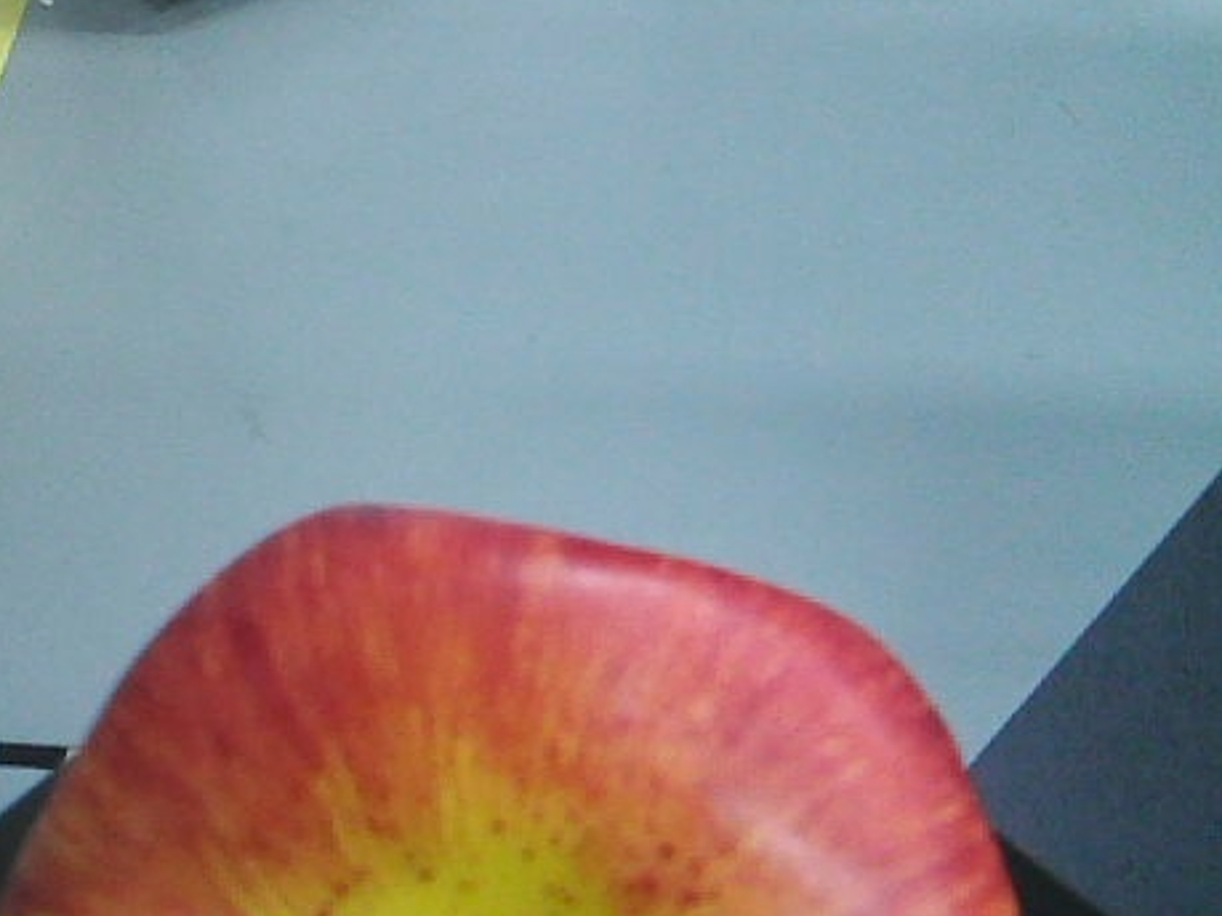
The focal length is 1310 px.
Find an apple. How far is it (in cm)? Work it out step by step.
Location: (485, 858)
Opposite edges: (22, 854), (999, 854)
Span in pixels = 999 - 22 = 977 px
Real span: about 6.5 cm
Distance = focal length * real span / span in pixels = 1310 * 6.5 / 977 = 8.7 cm
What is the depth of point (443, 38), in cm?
168.0
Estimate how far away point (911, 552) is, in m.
1.274
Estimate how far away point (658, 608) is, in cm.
8.9
